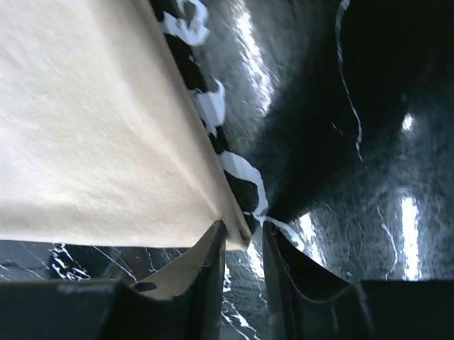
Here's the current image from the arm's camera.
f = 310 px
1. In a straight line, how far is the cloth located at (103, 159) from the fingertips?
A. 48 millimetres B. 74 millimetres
B. 74 millimetres
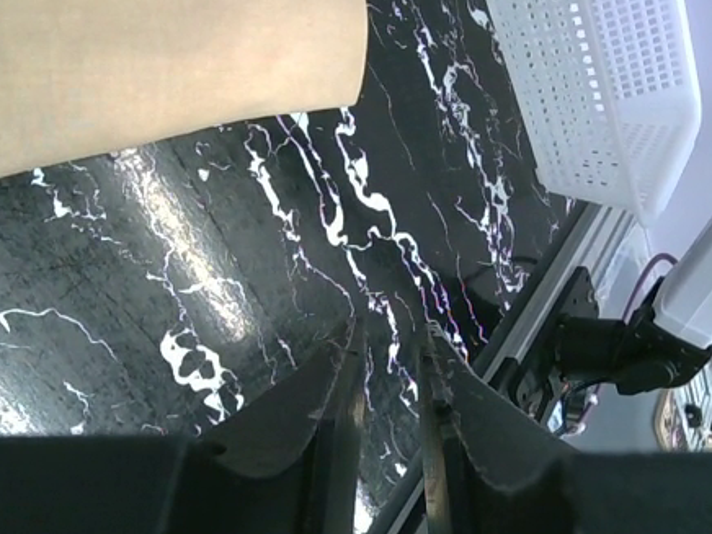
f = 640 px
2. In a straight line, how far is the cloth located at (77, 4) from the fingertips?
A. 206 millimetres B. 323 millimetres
A. 206 millimetres
